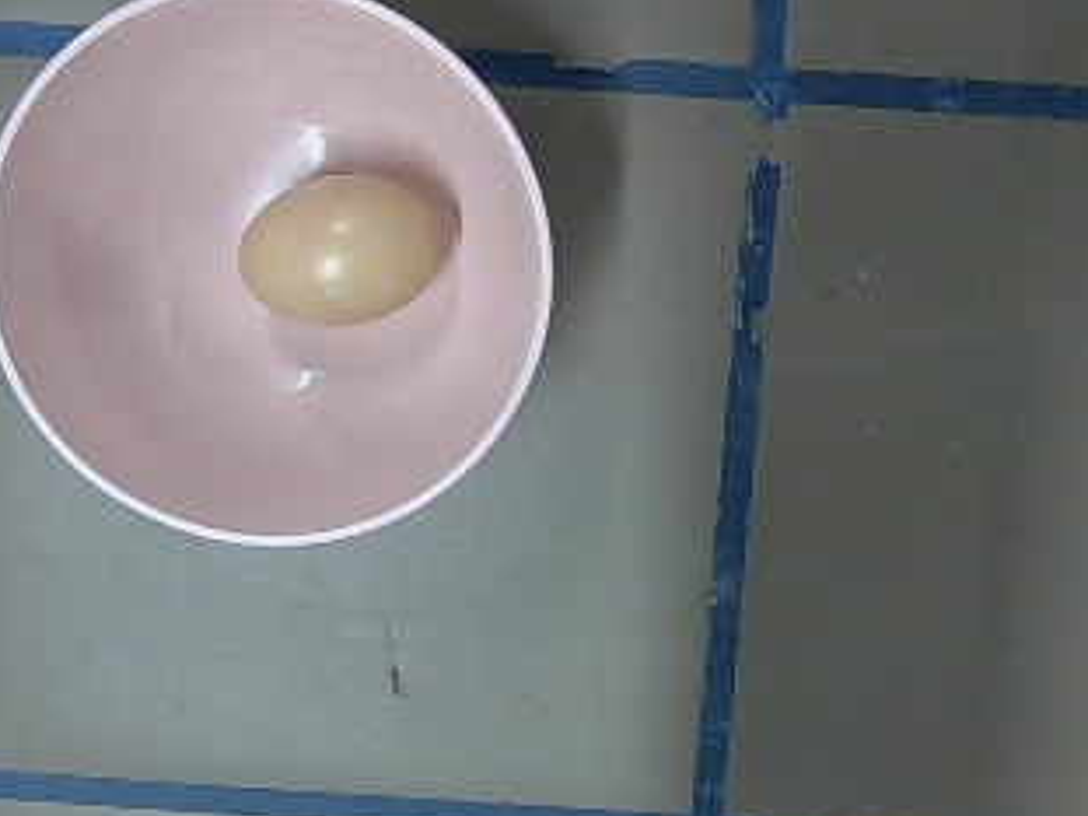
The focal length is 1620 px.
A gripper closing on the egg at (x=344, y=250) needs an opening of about 2.0 inches.
